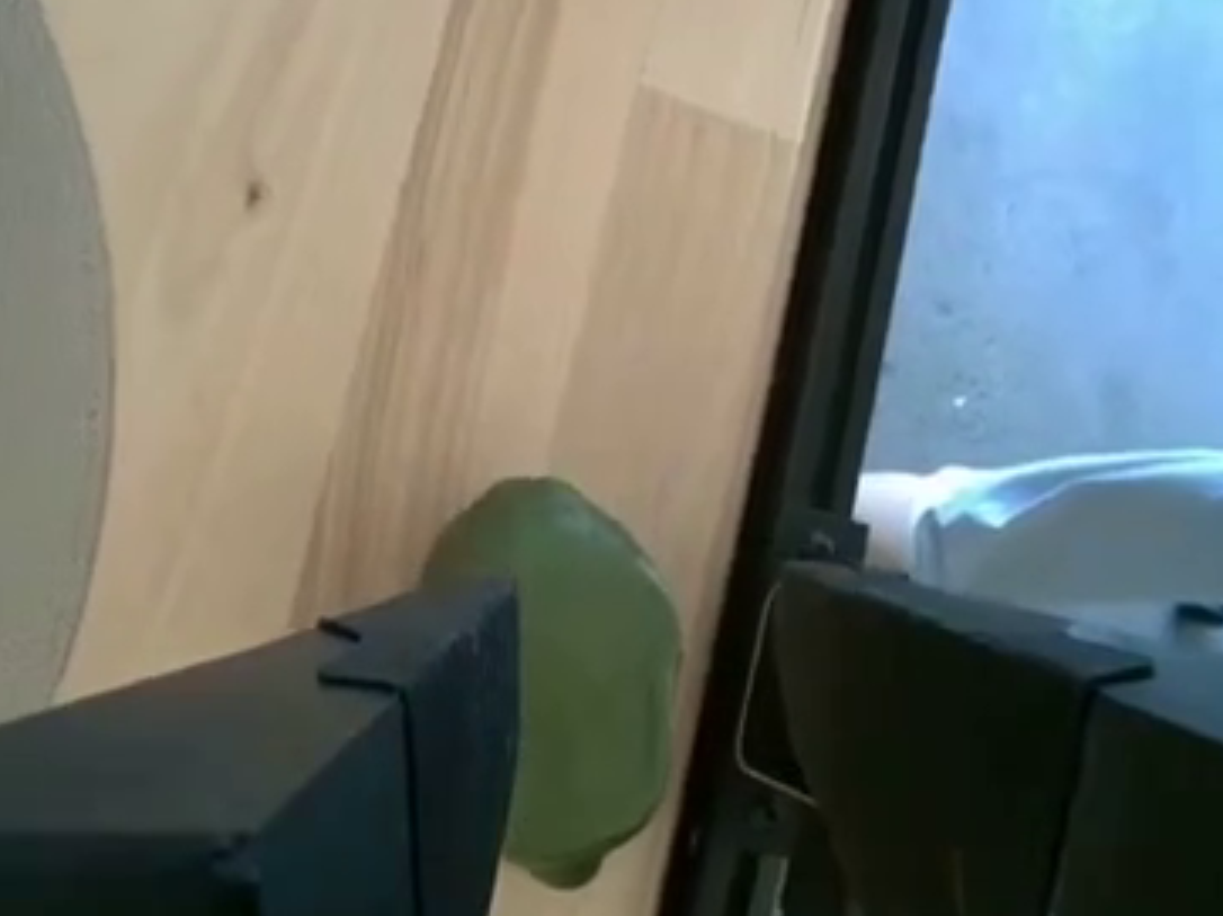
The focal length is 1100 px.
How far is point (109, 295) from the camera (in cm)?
22.4
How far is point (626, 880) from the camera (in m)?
0.255
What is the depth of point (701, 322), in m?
0.275
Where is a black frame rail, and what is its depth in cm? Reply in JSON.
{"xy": [853, 292], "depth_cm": 28.4}
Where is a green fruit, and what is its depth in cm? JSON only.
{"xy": [565, 677], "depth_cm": 21.1}
